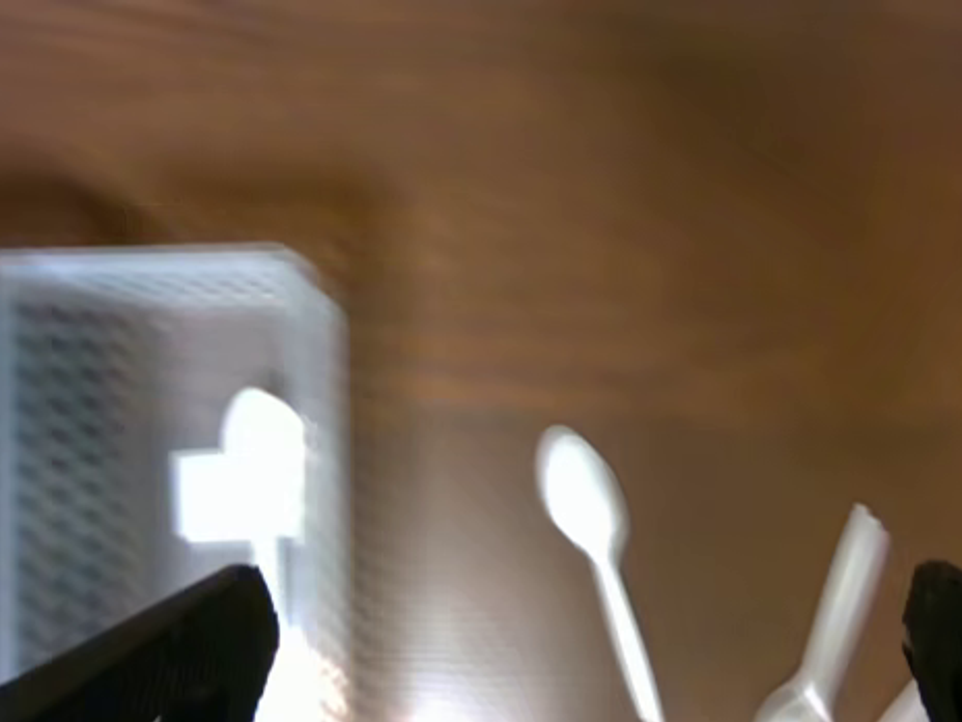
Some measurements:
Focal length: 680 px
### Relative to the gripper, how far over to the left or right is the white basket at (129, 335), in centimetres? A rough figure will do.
23 cm to the left

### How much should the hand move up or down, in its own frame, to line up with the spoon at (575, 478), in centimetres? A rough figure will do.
14 cm down

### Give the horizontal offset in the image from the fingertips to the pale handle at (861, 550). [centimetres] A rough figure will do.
16 cm to the right

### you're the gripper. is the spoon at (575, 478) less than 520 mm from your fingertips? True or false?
true

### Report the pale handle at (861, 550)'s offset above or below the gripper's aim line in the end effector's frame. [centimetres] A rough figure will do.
18 cm down

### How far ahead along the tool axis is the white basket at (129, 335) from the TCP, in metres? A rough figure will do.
roughly 0.25 m

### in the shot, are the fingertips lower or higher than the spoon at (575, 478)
lower

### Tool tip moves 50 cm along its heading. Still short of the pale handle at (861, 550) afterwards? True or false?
false

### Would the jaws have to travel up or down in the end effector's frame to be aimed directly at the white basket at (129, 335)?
down

